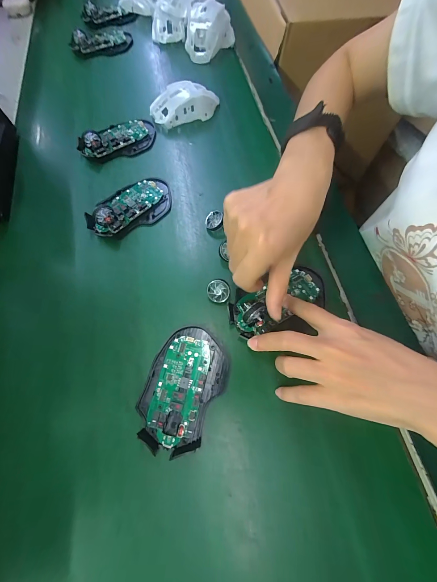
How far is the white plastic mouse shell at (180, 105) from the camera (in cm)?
39.1
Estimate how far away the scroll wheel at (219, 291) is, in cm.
27.7
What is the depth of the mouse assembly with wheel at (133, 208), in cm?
32.9
